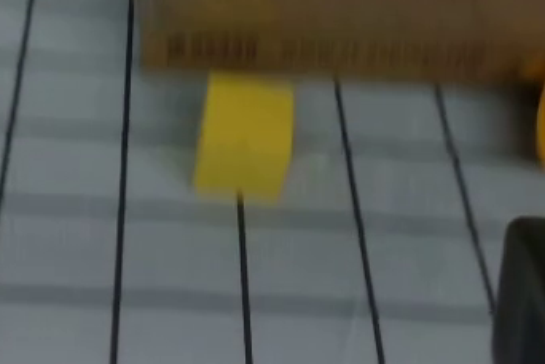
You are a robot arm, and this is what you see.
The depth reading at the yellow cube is 38.1 cm.
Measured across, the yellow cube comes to 3.6 cm.
